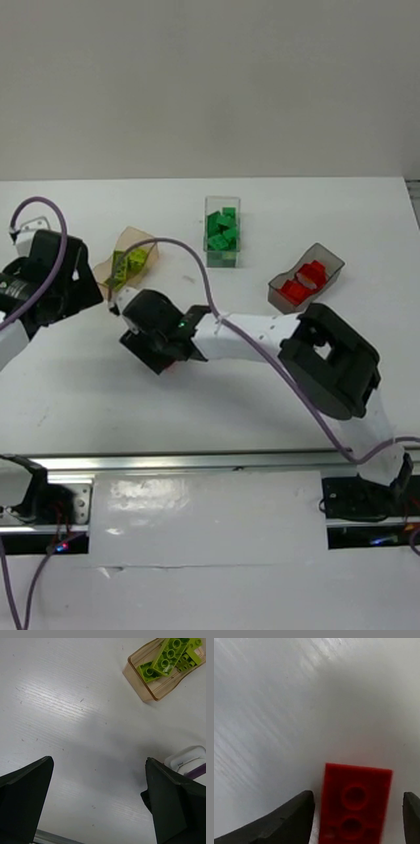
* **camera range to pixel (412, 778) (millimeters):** 147
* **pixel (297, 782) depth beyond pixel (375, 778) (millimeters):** 20
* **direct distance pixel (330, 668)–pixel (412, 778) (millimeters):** 72
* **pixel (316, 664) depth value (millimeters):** 139
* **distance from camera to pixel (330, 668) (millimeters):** 139
